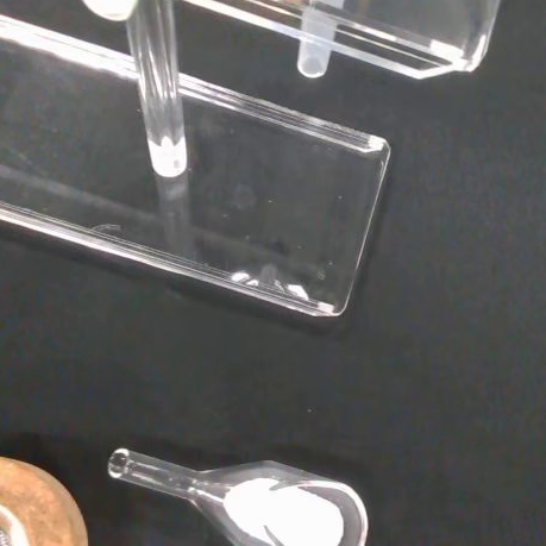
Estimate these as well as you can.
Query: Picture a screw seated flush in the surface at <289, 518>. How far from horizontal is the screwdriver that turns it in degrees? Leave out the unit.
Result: 76
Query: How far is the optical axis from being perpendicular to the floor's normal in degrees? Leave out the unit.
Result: 71
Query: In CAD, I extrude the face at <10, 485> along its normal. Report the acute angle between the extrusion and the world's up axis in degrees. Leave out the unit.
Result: 19
